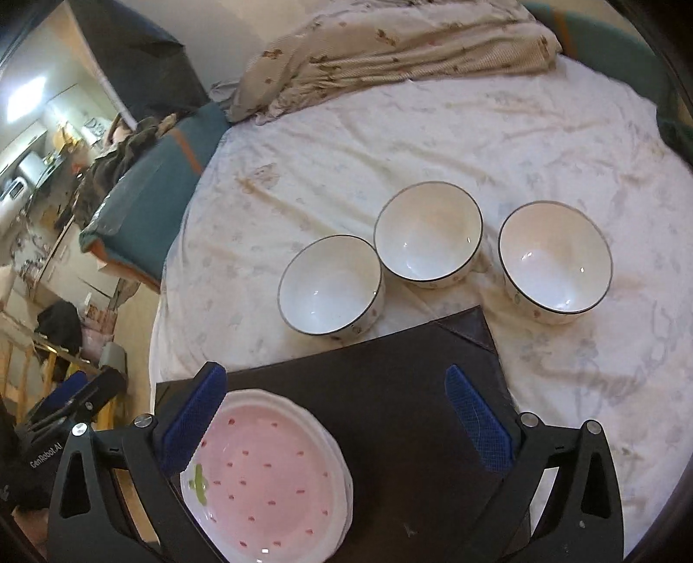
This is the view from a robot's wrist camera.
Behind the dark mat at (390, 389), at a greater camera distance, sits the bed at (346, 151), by 209 millimeters.
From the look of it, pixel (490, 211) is 248 millimeters from the camera.
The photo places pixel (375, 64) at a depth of 548 millimeters.
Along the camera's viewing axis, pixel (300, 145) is 540 millimeters out.
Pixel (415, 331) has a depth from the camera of 242 millimeters.
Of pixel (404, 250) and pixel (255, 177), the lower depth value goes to pixel (404, 250).
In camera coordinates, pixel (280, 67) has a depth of 681 millimeters.
